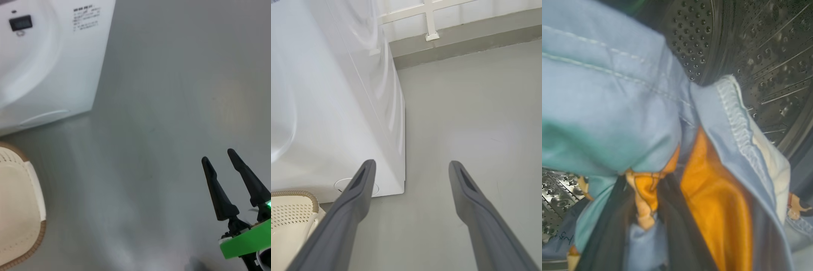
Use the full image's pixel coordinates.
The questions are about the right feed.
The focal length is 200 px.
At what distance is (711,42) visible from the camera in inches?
15.19

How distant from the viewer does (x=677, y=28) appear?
13.88 inches

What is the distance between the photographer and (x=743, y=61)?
35.6 centimetres

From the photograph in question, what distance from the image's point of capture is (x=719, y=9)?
0.36 metres

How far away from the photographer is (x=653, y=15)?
0.32 metres

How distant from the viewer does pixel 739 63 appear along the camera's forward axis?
0.37 m

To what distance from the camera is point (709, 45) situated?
389 mm

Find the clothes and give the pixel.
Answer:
(576,111)

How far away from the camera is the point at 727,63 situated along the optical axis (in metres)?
0.39

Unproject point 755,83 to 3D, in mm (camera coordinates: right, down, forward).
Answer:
(125, -84, 335)
